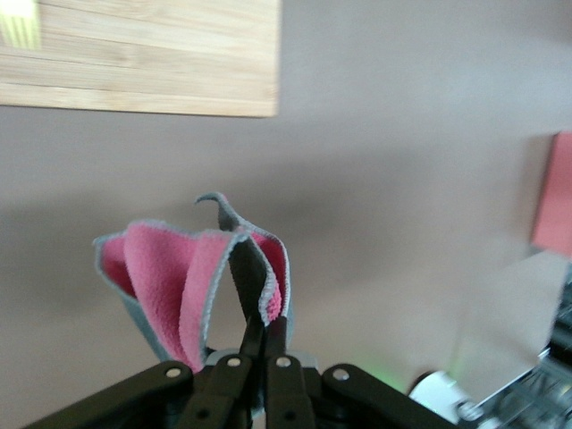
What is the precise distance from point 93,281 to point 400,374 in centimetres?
65.9

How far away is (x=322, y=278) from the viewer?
56.4 cm

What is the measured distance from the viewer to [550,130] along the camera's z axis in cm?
82.6

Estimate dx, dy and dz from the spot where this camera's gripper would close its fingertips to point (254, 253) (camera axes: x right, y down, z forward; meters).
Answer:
(-0.007, -0.045, 0.007)

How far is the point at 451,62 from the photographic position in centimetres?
59.0

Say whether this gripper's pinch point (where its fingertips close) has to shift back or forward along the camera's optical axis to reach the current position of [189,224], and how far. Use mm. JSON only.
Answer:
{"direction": "forward", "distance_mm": 262}

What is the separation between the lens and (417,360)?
0.786 m

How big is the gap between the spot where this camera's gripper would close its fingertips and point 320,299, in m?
0.421

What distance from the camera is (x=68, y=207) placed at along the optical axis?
1.165 feet

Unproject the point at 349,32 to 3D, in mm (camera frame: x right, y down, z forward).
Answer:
(82, -254, 471)

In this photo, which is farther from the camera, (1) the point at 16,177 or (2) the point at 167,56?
(2) the point at 167,56

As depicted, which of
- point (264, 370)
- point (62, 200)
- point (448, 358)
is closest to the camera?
point (264, 370)

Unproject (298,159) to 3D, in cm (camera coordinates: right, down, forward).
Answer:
(1.4, -8.2, 48.2)

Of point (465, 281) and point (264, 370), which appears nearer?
point (264, 370)

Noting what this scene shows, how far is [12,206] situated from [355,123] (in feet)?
1.413

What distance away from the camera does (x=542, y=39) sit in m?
0.709

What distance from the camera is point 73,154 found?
345 millimetres

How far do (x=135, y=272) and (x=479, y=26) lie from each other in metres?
0.697

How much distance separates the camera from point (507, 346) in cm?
103.4

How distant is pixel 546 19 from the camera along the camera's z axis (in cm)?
69.9

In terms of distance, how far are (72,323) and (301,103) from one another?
1.258 ft

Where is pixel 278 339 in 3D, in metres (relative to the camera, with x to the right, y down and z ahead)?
(-0.004, 0.048, 0.138)

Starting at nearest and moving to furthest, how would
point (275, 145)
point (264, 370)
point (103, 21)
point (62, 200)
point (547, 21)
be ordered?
point (264, 370) < point (103, 21) < point (62, 200) < point (275, 145) < point (547, 21)

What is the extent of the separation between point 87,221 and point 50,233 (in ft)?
0.116

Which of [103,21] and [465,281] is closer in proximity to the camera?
[103,21]

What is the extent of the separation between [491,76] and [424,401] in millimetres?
707

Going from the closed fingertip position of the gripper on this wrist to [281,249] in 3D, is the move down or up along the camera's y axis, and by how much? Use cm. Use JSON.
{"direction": "up", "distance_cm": 4.5}
